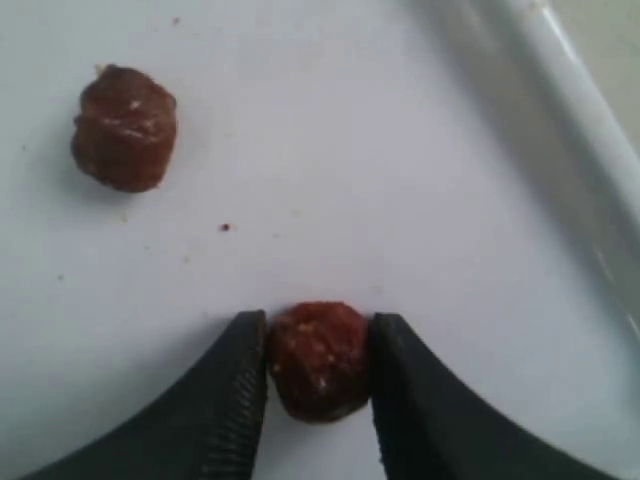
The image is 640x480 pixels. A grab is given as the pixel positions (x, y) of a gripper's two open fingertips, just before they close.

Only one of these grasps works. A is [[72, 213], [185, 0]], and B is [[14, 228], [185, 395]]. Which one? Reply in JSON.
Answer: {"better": "A", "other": "misses"}

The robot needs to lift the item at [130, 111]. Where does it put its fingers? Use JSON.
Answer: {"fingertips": [[54, 86], [233, 170]]}

